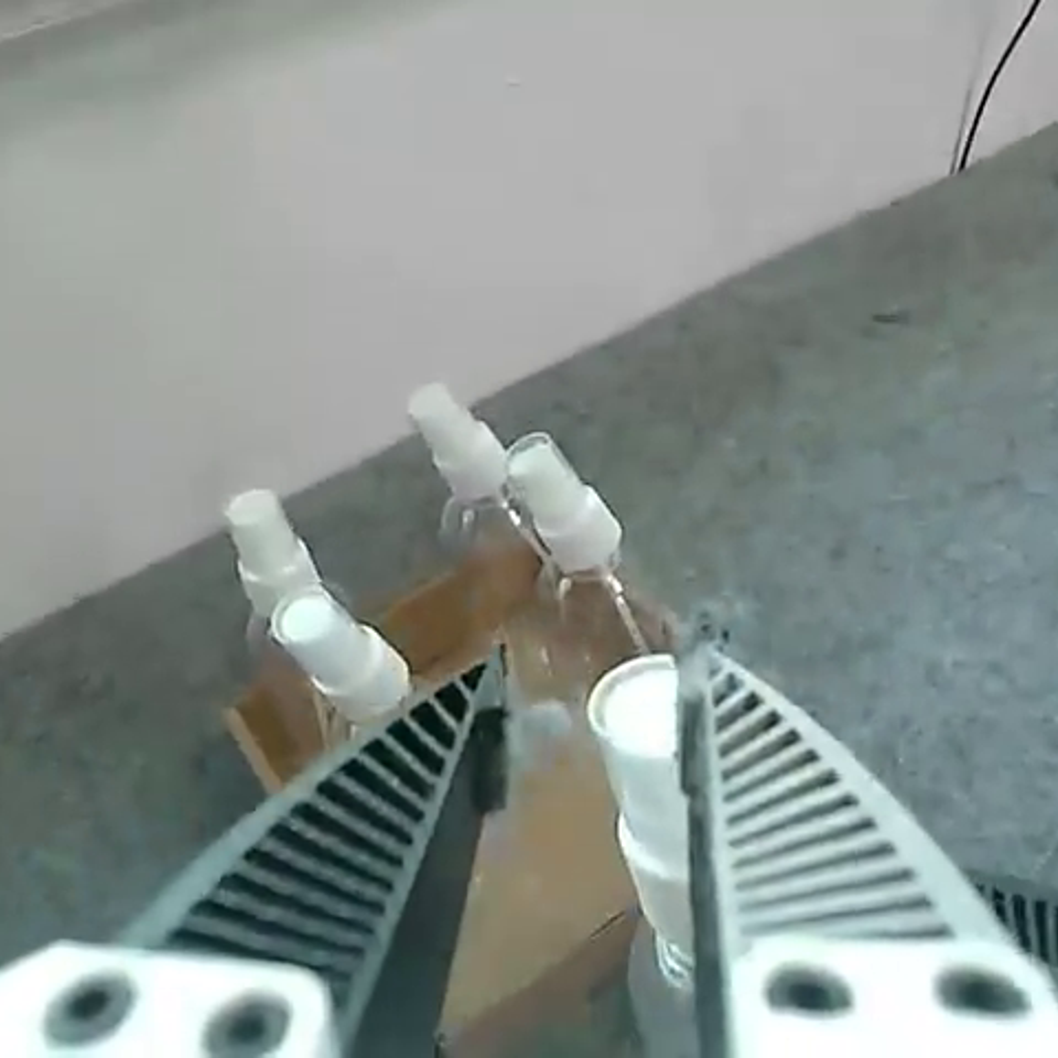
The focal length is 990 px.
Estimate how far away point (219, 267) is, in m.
0.436
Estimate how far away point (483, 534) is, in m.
0.360
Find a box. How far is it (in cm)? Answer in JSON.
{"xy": [545, 931], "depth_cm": 33.3}
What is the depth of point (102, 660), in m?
0.447
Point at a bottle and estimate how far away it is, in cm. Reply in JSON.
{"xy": [358, 673], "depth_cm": 26.3}
